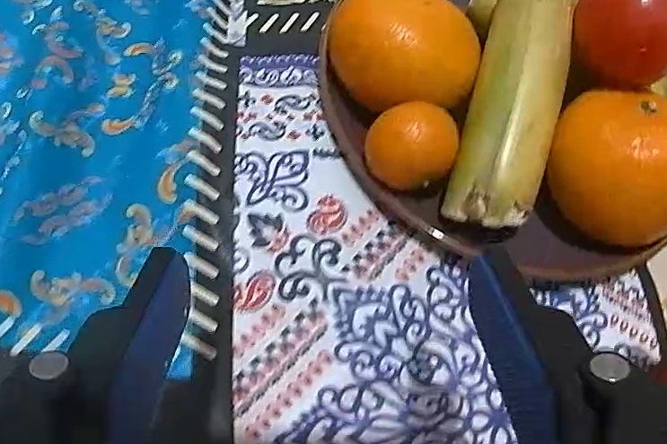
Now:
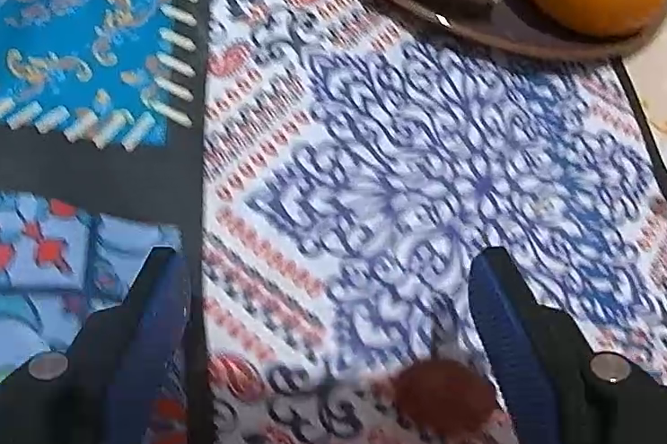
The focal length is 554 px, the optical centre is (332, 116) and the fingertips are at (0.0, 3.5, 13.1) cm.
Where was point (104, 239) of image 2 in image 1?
out of view
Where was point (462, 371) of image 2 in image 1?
out of view
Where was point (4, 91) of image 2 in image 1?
[30, 317]
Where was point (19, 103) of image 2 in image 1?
[45, 329]
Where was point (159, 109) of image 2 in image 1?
[185, 341]
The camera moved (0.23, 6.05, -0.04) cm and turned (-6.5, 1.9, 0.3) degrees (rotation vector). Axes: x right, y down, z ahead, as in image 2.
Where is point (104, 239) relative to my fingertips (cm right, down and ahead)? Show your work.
Match in image 1: out of view, so can't triangulate
Estimated depth ≈ 14.6 cm
Right of the camera ≈ -6.5 cm
Down from the camera ≈ 3.5 cm
From the fingertips = (right, down, depth) - fingertips = (-6.5, 3.5, 14.6) - (0.0, 3.5, 13.1) = (-6.5, 0.0, 1.5) cm
Is that point where the fingertips would close? no
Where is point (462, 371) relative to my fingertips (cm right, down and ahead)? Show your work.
Match in image 1: out of view, so can't triangulate
Estimated depth ≈ 13.9 cm
Right of the camera ≈ 3.6 cm
Down from the camera ≈ 7.1 cm
From the fingertips = (right, down, depth) - fingertips = (3.6, 7.1, 13.9) - (0.0, 3.5, 13.1) = (3.6, 3.6, 0.8) cm
Is that point where the fingertips would close? no
